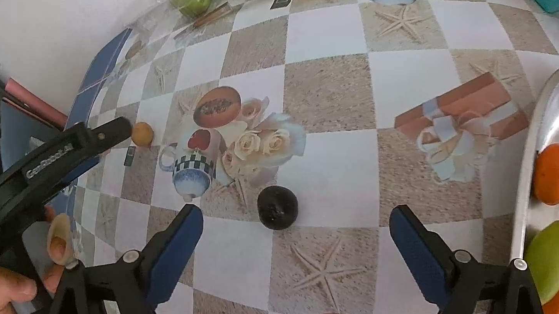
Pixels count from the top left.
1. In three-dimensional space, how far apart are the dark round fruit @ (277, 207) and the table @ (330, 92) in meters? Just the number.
0.088
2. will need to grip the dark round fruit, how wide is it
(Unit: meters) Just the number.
0.023
